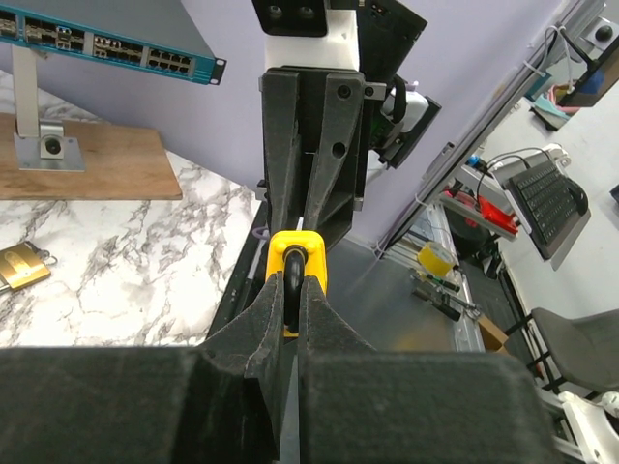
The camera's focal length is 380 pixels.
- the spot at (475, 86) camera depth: 734 mm
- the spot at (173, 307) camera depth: 610 mm
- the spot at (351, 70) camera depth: 228 mm
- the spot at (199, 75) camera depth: 567 mm
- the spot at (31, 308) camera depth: 509 mm
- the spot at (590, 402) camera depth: 840 mm
